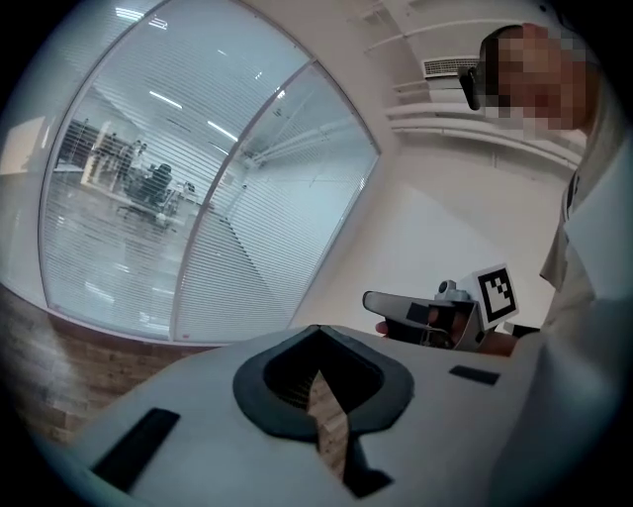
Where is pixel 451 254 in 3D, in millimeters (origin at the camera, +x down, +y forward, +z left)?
(10, 1035, -1174)

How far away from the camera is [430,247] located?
117.3 cm

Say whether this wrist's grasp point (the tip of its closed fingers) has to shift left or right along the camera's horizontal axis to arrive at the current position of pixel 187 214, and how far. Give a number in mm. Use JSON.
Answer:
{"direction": "left", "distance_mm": 730}

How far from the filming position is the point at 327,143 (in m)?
1.028

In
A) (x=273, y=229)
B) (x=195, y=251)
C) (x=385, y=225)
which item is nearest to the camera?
(x=195, y=251)

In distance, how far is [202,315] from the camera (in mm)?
917

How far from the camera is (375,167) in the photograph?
1.430 meters

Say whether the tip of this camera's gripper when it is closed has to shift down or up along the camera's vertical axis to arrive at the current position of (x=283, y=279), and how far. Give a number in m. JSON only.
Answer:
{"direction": "down", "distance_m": 0.176}

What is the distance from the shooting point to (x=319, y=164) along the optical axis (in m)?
1.072

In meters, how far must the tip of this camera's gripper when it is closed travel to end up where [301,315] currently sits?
1.652

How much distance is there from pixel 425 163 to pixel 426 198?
19.18 inches

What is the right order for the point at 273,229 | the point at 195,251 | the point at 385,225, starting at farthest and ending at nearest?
the point at 385,225 → the point at 273,229 → the point at 195,251

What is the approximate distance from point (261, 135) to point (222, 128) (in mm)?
241

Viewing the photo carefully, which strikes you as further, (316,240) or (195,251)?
(316,240)

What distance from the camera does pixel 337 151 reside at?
3.630 feet

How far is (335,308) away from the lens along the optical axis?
1597 millimetres

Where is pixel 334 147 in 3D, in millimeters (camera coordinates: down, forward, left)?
(-884, 1077, -154)

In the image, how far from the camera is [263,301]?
123.7 cm

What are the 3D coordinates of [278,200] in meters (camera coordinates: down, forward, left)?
(-0.375, 0.999, 0.265)

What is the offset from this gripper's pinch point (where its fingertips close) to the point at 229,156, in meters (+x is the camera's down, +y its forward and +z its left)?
(-0.597, 0.572, 0.490)

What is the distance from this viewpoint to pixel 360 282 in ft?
4.953

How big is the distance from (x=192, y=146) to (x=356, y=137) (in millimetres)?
1296

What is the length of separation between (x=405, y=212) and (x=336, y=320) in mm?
1364

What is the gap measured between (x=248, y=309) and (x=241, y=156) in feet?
3.746

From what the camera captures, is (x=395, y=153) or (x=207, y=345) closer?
(x=207, y=345)

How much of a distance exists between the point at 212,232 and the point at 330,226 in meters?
0.982

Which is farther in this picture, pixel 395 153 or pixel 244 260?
pixel 395 153
